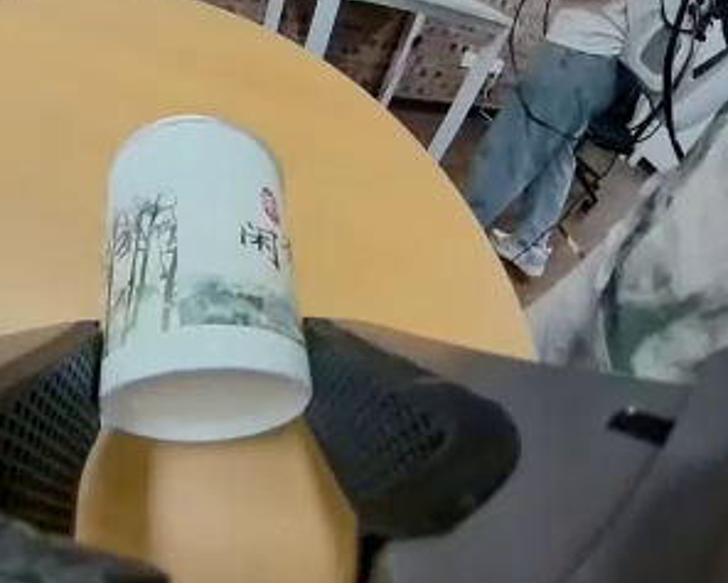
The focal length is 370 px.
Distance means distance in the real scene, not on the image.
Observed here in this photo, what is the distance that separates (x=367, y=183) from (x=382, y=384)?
0.604 feet

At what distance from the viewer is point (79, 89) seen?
182 mm

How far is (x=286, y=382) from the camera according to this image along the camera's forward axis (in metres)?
0.094

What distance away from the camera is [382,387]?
0.085 m

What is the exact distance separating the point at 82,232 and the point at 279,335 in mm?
117

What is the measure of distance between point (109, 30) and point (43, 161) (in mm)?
231

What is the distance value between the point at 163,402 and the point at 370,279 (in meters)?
0.126

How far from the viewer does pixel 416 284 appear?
20.9cm

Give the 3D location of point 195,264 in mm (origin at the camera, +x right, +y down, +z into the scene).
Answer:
(-47, -6, 100)

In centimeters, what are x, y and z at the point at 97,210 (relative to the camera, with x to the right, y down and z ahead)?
(-12.5, -3.2, 14.5)

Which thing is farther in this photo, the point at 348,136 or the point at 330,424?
the point at 348,136

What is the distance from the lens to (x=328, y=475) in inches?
5.41

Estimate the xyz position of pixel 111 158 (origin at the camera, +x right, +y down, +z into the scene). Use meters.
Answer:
(-0.138, -0.068, 0.165)

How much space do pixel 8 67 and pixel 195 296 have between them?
28.6 cm

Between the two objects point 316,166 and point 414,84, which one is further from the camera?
point 414,84

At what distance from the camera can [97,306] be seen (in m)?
0.125

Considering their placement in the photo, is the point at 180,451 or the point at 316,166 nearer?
the point at 180,451

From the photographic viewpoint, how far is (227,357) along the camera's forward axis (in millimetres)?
83

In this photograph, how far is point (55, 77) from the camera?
17.7 centimetres

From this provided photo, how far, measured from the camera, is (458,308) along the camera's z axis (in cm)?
21.0

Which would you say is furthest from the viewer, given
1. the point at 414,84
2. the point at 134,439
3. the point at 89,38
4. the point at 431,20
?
the point at 414,84

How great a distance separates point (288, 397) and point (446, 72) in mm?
2348

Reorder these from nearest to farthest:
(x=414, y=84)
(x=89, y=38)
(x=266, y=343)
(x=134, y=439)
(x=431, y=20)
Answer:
(x=266, y=343) < (x=134, y=439) < (x=89, y=38) < (x=431, y=20) < (x=414, y=84)
